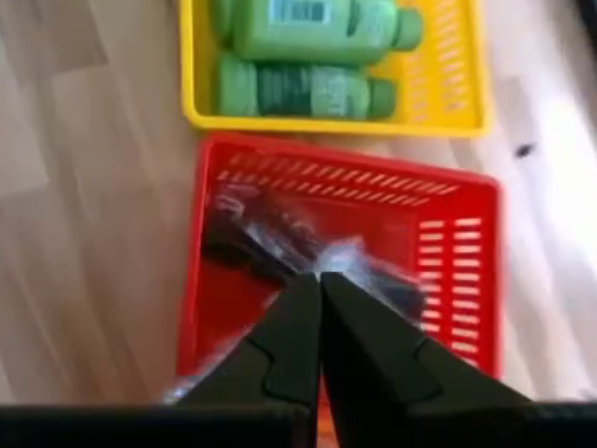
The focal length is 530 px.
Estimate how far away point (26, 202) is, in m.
0.24
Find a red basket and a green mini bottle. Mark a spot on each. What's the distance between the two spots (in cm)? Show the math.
Red basket: at (418, 209), depth ≈ 29.7 cm
Green mini bottle: at (267, 88), depth ≈ 25.3 cm
Gap in the image plane ≈ 10.2 cm
Depth gap = 29.7 - 25.3 = 4.4 cm
Straight-line distance = √(gap in the image plane² + depth gap²) = √(10.2² + 4.4²) = 11.1 cm
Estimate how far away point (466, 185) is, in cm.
25.4
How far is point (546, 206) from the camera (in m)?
0.34
